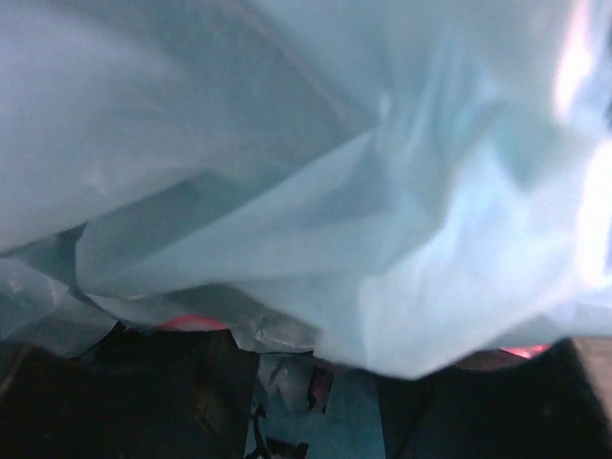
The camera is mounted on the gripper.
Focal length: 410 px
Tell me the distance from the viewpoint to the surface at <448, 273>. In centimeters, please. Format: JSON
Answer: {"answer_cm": 6.5}
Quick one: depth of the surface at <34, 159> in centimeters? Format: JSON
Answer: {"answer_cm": 6.6}
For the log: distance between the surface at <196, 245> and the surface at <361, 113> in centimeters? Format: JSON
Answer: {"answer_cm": 3.4}
